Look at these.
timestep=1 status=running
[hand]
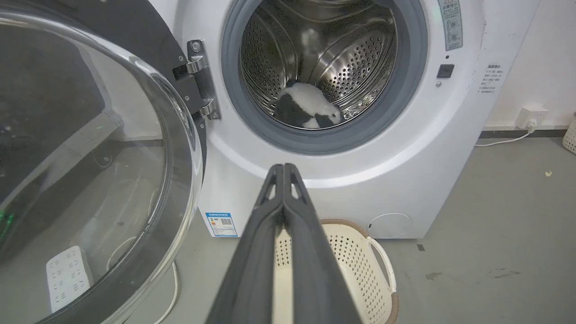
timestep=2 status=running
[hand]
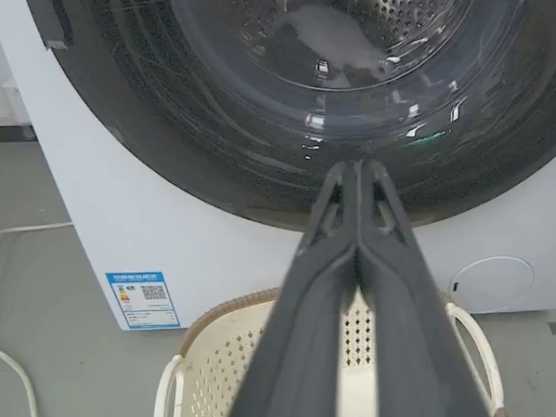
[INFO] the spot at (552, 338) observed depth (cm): 60.8
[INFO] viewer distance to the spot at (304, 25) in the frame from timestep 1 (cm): 64.7
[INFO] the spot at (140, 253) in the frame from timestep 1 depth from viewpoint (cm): 29.4
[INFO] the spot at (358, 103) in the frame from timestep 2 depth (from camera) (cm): 46.0
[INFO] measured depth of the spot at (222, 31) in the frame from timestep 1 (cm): 34.3
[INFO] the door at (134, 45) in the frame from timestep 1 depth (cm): 24.5
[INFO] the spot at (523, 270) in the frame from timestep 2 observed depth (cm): 55.7
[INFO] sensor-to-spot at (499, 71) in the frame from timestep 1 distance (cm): 33.1
